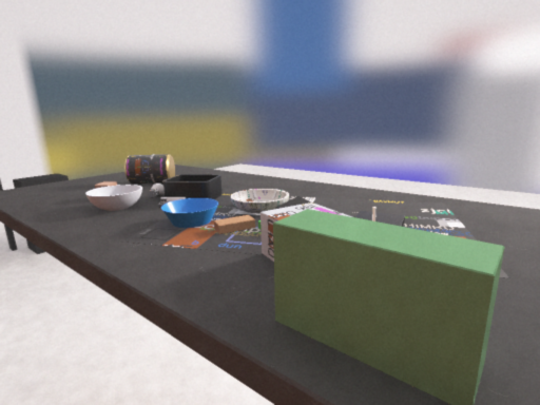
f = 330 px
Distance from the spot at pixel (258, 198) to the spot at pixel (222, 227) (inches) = 7.2
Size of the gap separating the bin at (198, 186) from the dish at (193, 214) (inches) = 2.8
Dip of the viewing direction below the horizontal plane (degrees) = 15
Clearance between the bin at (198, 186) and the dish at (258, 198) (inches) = 2.3
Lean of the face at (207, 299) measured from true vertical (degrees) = 90
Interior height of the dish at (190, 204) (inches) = 1.0
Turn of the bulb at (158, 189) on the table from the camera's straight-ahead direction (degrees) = 2
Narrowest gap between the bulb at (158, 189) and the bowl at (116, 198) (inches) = 0.9
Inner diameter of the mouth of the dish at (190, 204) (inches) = 3.5
